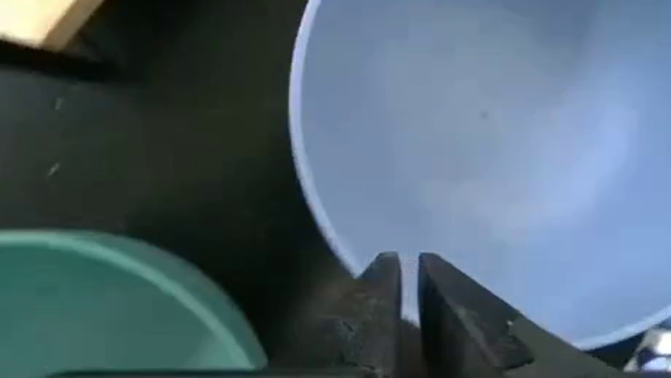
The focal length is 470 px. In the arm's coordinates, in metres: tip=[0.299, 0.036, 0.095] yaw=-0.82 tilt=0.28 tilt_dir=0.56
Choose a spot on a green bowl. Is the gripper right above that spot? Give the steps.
Green bowl: at (29, 304)
Where the gripper would land: (386, 231)
Gap right in the picture ≈ -0.144 m
Gap up in the picture ≈ -0.033 m
Picture right, in the arm's axes = (cos(yaw), sin(yaw)) = (cos(-0.82), sin(-0.82)) = (0.682, -0.731)
Picture up, in the arm's axes = (-sin(yaw), cos(yaw)) = (0.731, 0.682)
Move = gap right · picture right + gap up · picture up = -0.144 · (0.682, -0.731) + (-0.033) · (0.731, 0.682) = (-0.122, 0.083) m
New position = tip + move = (0.299, 0.036) + (-0.122, 0.083) = (0.177, 0.119) m
Distance to move = √((-0.122)² + 0.083²) = 0.148 m
Lined up (within 0.02 m)? 0.148 ≥ 0.02, so no
